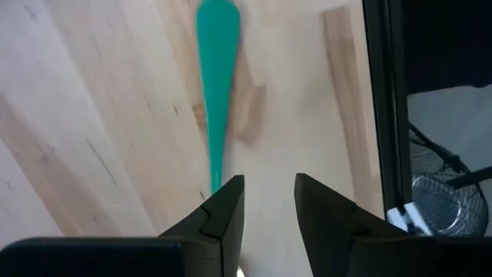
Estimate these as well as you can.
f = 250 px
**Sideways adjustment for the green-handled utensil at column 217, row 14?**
Roughly 0.024m to the left.

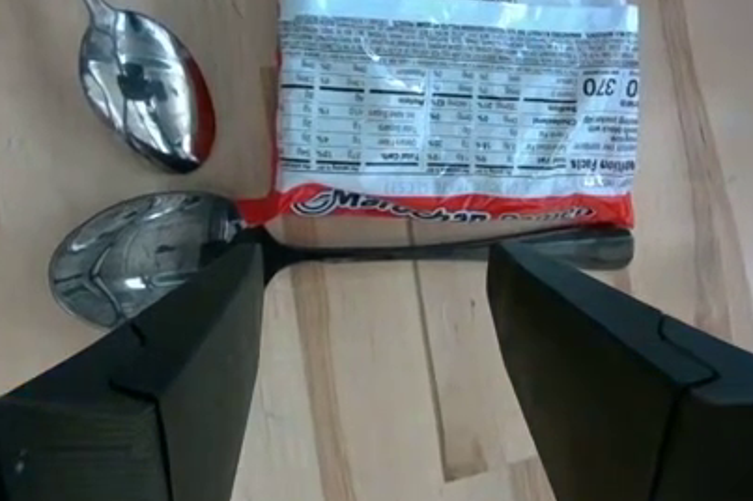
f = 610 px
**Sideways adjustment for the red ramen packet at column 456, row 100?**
Roughly 0.028m to the right.

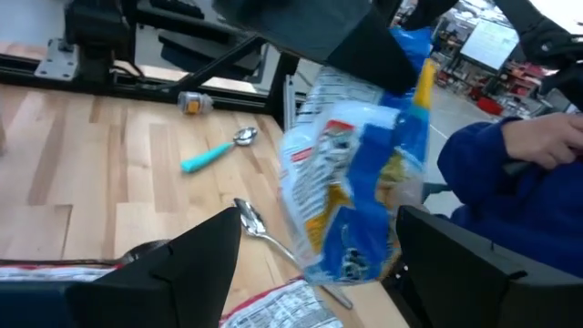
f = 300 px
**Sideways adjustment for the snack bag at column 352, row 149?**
Roughly 0.013m to the right.

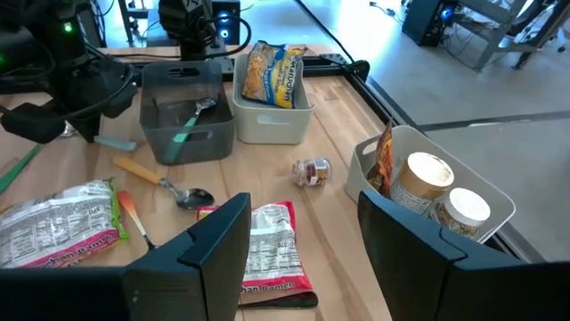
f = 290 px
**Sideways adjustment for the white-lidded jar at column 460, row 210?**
Roughly 0.185m to the right.

